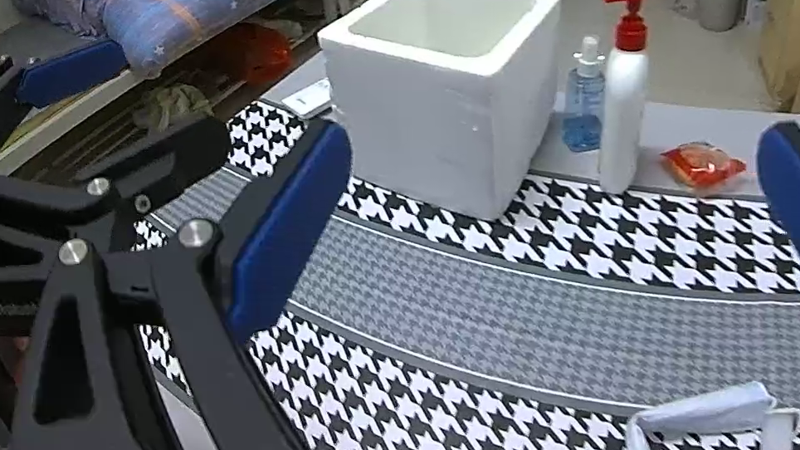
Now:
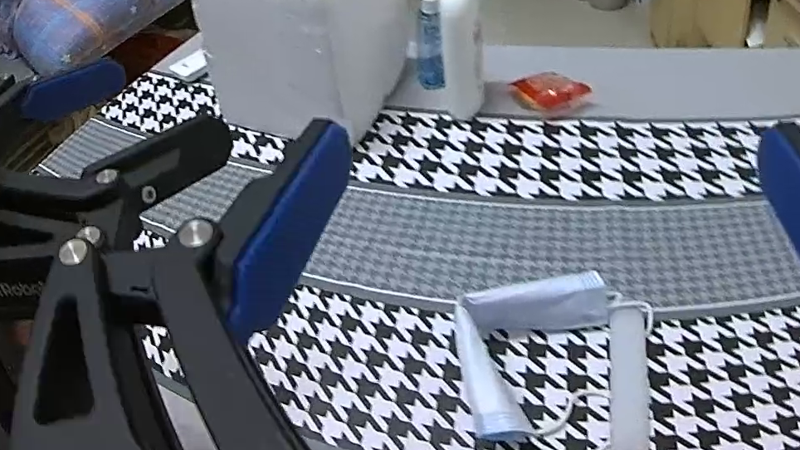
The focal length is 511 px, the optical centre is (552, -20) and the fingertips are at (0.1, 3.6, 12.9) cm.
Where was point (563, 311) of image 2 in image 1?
[726, 420]
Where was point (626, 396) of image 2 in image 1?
out of view
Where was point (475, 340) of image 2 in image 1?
out of view
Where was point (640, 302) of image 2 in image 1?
[791, 407]
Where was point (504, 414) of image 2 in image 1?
out of view
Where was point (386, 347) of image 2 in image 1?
[540, 448]
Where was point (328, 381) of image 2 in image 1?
out of view
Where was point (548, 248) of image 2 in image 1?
[704, 346]
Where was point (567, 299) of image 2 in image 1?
[733, 410]
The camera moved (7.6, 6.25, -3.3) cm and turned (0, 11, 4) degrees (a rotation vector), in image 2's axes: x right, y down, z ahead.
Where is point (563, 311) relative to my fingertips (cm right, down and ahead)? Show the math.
In image 1: (726, 420)
Lens distortion: too large to triangulate
Depth ~ 26.0 cm
Right of the camera ~ 0.7 cm
Down from the camera ~ 20.0 cm
Offset = (right, down, depth) - fingertips = (0.7, 20.0, 26.0) - (0.1, 3.6, 12.9) = (0.6, 16.4, 13.1) cm
Between the fingers? no
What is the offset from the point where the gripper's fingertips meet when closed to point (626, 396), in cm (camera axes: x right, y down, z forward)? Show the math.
In image 1: out of view, so can't triangulate
Depth ~ 20.8 cm
Right of the camera ~ 4.0 cm
Down from the camera ~ 22.9 cm
Offset = (right, down, depth) - fingertips = (4.0, 22.9, 20.8) - (0.1, 3.6, 12.9) = (3.9, 19.3, 7.9) cm
Between the fingers? no
